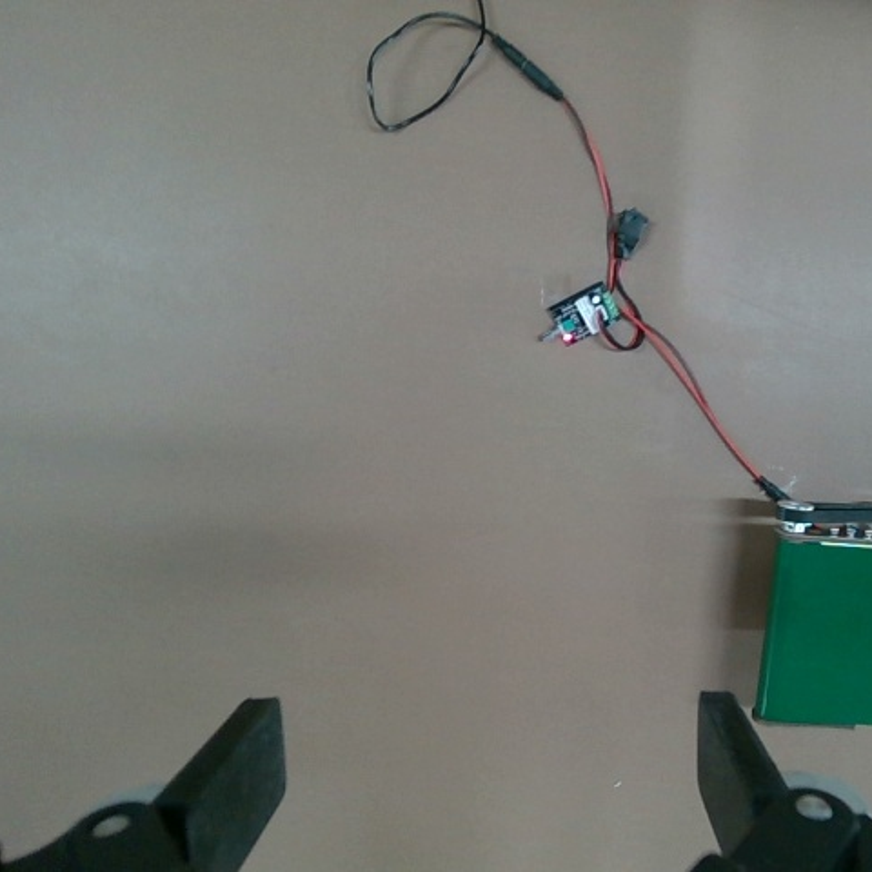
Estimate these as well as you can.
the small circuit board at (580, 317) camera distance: 57.0 cm
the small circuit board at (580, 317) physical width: 3.7 cm
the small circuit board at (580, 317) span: 6.3 cm
